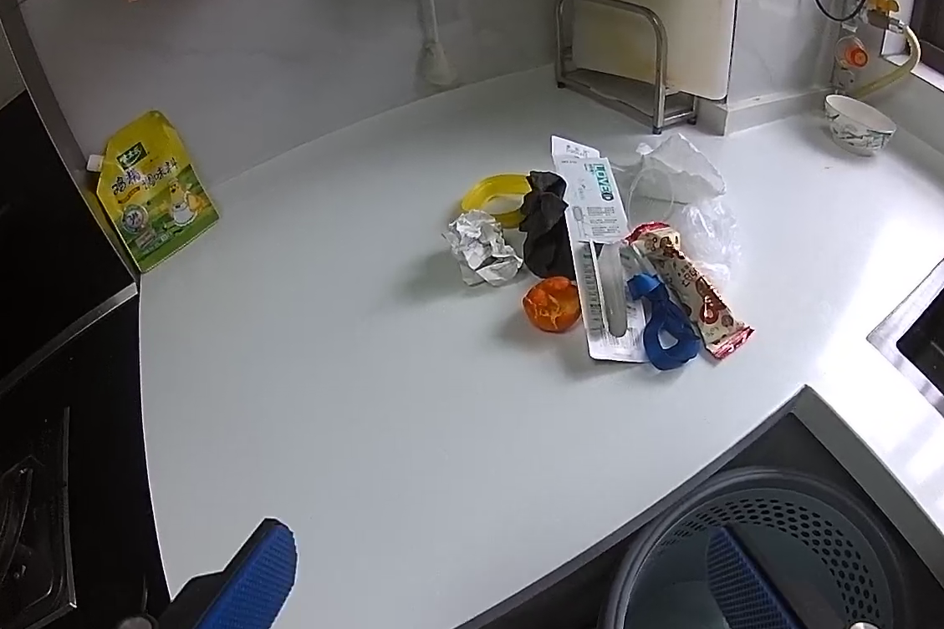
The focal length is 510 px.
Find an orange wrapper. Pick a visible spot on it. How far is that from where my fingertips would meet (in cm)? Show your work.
Where the fingertips would meet: pixel (500, 514), depth ~ 13.1 cm
Orange wrapper: pixel (550, 306), depth ~ 38.3 cm
Forward = object depth - fingertip depth = 38.3 - 13.1 = 25.2 cm
Right of the fingertips ~ 3.7 cm
Down from the fingertips ~ -9.1 cm
Distance = sqrt(forward**2 + right**2 + down**2) = sqrt(25.2**2 + 3.7**2 + (-9.1)**2) = 27.0 cm
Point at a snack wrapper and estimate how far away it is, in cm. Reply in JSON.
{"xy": [703, 294], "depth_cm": 36.9}
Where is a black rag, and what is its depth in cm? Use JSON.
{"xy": [546, 223], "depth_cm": 41.0}
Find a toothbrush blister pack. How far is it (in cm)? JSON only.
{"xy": [599, 240], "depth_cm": 40.1}
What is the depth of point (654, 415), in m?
0.35
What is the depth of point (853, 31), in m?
0.51
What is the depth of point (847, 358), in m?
0.36
